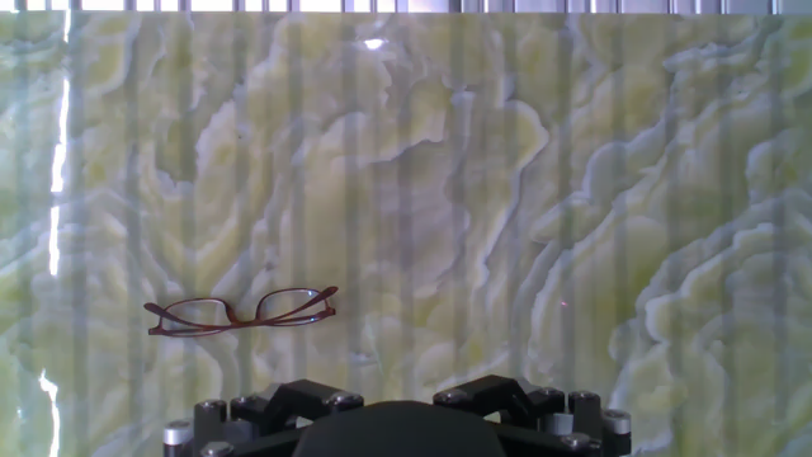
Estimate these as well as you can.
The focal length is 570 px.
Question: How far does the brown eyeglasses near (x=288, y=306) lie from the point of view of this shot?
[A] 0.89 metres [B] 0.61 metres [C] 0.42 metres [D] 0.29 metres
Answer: C

